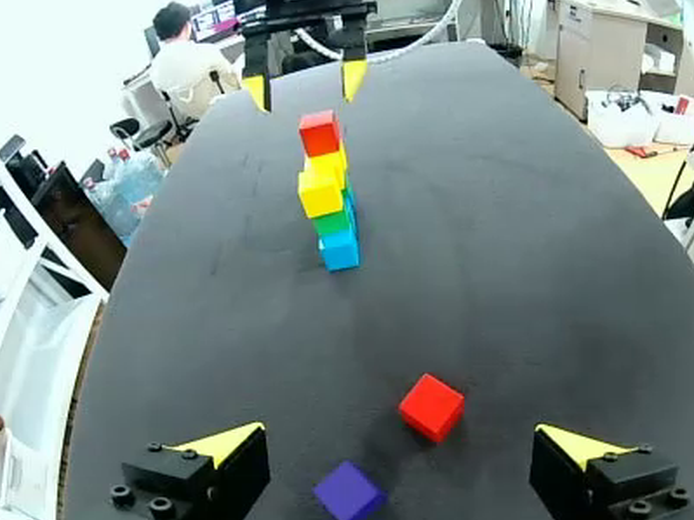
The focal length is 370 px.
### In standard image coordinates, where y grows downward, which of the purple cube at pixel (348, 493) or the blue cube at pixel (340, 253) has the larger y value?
the purple cube

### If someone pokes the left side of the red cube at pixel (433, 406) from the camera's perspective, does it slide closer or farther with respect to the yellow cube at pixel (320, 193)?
farther

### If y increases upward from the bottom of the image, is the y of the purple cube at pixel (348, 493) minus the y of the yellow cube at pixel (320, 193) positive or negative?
negative

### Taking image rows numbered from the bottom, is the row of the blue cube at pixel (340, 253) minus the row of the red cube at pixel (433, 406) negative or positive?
positive

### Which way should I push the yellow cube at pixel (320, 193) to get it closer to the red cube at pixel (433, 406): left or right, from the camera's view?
right

